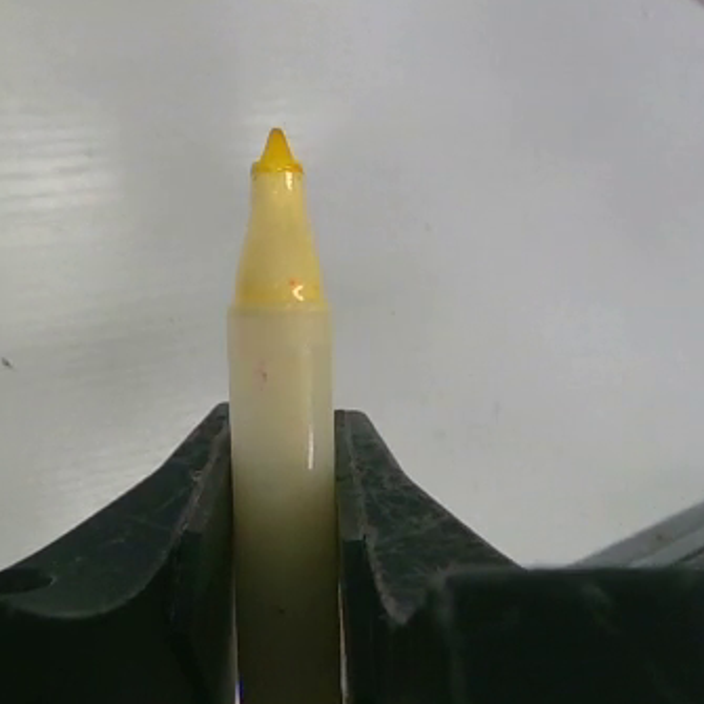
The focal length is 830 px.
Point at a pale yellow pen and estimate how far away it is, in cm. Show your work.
Position in the image: (280, 333)
Edge pixels: (233, 481), (332, 478)
Span in pixels = √((332 − 233)² + (481 − 478)²) = 99 px
Real span ≈ 1.3 cm
Distance = focal length × real span / span in pixels = 830 × 1.3 / 99 = 10.9 cm
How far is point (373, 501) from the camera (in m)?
0.10
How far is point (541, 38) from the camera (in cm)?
34.7
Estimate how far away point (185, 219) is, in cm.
26.4
